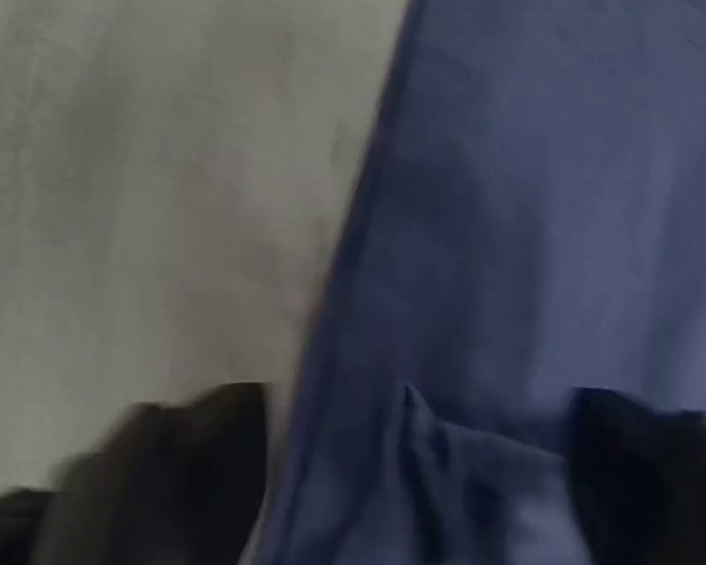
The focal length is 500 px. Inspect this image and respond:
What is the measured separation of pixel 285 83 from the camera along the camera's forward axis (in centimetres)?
13.6

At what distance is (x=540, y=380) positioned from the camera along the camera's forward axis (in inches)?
6.05

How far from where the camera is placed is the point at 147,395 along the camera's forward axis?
0.124 metres

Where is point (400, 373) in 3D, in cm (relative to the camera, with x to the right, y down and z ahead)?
(1.3, 2.6, 14.0)

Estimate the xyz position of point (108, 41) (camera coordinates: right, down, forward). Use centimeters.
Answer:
(-7.4, -6.6, 12.5)

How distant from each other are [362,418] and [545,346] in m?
0.065

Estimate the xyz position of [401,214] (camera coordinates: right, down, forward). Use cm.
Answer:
(1.4, -1.9, 14.1)

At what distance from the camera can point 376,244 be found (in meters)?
0.139

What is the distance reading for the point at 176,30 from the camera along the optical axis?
129mm

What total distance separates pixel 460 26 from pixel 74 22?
4.93 inches

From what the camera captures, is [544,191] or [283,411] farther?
[544,191]

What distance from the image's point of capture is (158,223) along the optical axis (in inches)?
4.98

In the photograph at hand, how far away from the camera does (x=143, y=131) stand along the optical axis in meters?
0.127

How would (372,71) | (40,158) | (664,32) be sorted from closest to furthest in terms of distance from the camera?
1. (40,158)
2. (372,71)
3. (664,32)

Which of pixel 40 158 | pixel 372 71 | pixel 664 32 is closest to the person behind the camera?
pixel 40 158

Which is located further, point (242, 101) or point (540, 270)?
point (540, 270)

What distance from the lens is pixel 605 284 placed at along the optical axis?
0.528 feet

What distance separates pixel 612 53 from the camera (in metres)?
0.163

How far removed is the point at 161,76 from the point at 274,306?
72 mm

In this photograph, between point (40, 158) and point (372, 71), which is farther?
point (372, 71)

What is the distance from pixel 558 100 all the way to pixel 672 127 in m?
0.061

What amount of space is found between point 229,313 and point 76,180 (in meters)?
0.055

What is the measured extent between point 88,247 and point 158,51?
58 millimetres
